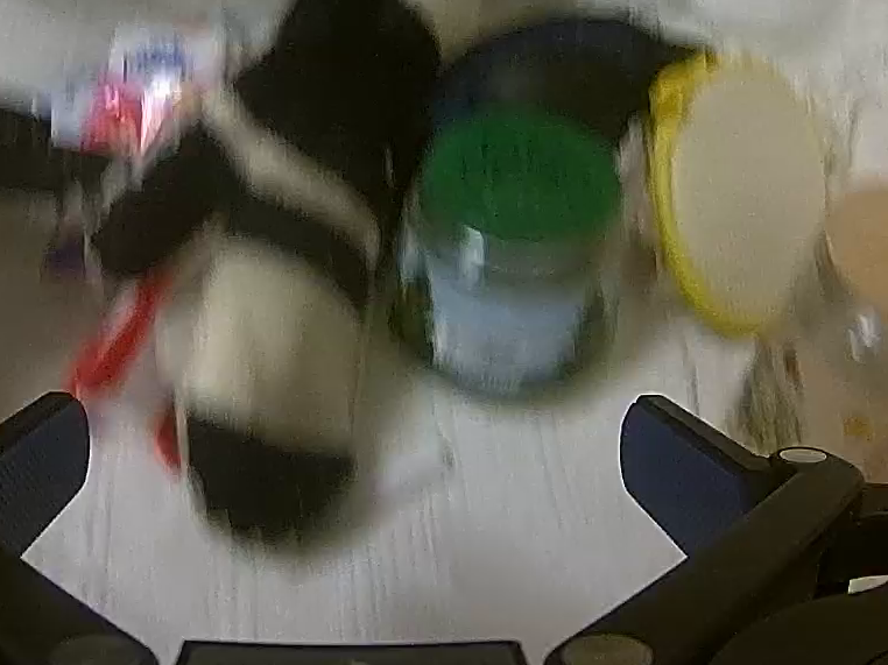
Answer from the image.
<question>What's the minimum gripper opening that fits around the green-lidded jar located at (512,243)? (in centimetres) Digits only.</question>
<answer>7.1</answer>
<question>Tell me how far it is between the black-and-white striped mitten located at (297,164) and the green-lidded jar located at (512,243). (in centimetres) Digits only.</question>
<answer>6.7</answer>
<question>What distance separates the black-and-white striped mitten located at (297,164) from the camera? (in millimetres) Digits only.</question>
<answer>254</answer>
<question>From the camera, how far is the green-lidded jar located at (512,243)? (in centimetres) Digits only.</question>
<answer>25.5</answer>
